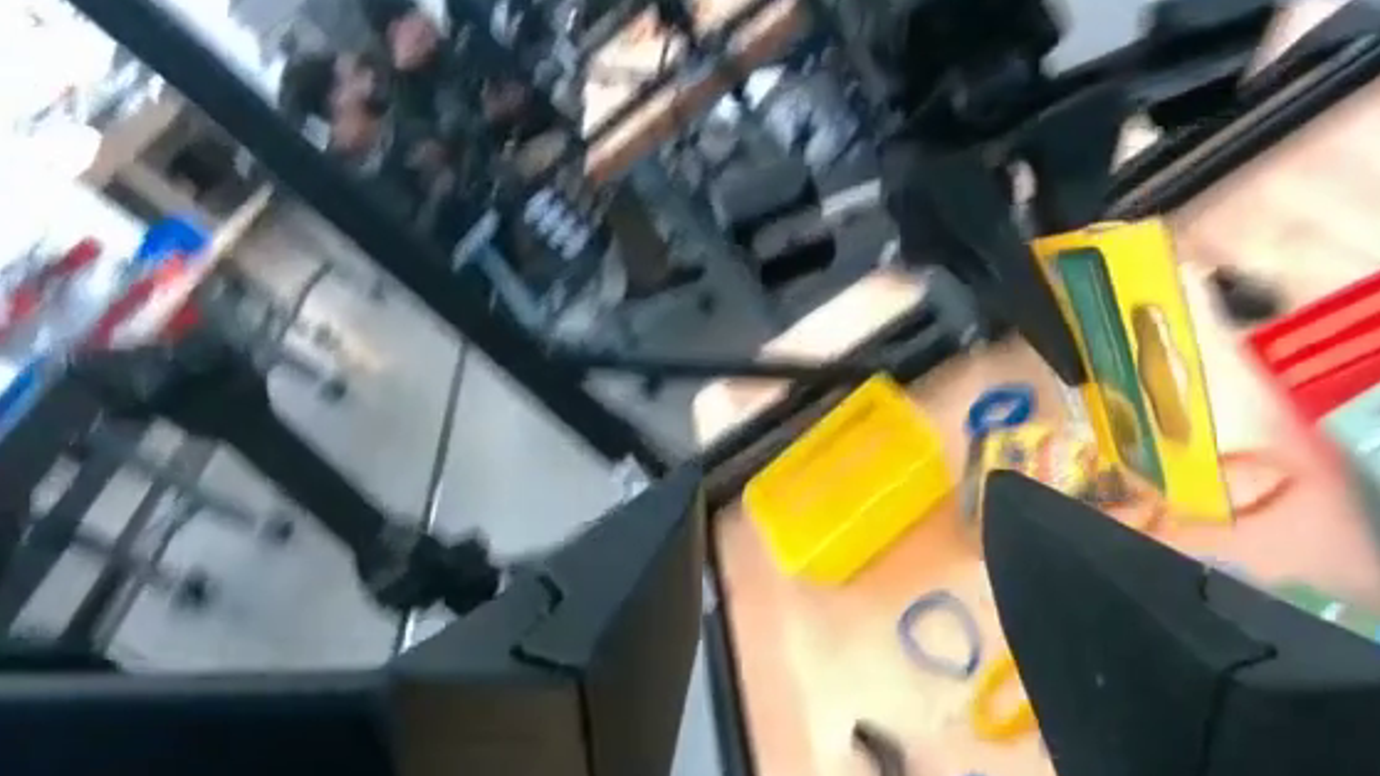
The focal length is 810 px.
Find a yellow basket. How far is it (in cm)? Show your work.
Pixel: (856, 510)
Endpoints: (773, 552), (927, 420)
Size in pixels = sqrt((927 - 773)^2 + (552 - 420)^2) = 203 px
Real size: about 15.7 cm
Distance from the camera = focal length * real size / size in pixels = 810 * 15.7 / 203 = 62.6 cm
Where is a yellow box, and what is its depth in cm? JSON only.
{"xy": [1109, 263], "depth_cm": 20.2}
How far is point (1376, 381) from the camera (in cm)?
46.8
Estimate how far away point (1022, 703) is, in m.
0.49
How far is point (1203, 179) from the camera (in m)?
0.68
